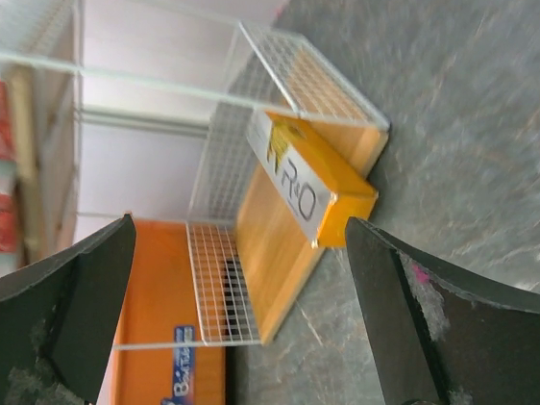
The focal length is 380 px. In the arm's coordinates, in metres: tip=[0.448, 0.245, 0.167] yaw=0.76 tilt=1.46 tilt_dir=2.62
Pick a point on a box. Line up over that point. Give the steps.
Box: at (322, 190)
Spot straight below the gripper: (502, 251)
Error right in the picture ≈ -0.079 m
Error up in the picture ≈ 0.056 m
Picture right, in the arm's axes = (cos(yaw), sin(yaw)) = (cos(0.76), sin(0.76)) = (0.725, 0.689)
Picture up, in the arm's axes = (-sin(yaw), cos(yaw)) = (-0.689, 0.725)
Move = error right · picture right + error up · picture up = -0.079 · (0.725, 0.689) + 0.056 · (-0.689, 0.725) = (-0.096, -0.014) m
New position = tip + move = (0.448, 0.245) + (-0.096, -0.014) = (0.352, 0.231) m
Distance to move = √((-0.096)² + (-0.014)²) = 0.097 m
Lined up before moving (within 0.02 m)? 0.097 ≥ 0.02, so no
